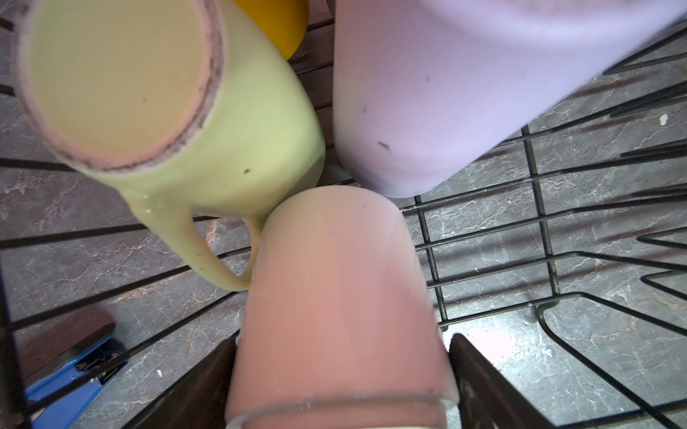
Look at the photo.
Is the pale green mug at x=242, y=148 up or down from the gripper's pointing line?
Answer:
It's up.
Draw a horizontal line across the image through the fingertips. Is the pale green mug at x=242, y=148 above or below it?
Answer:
The pale green mug at x=242, y=148 appears above the fingertips in the image.
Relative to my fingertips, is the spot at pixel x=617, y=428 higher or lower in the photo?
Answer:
The spot at pixel x=617, y=428 is lower in the photo.
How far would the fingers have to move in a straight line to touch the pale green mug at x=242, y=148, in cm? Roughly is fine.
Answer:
Around 8 centimetres, I'd say.
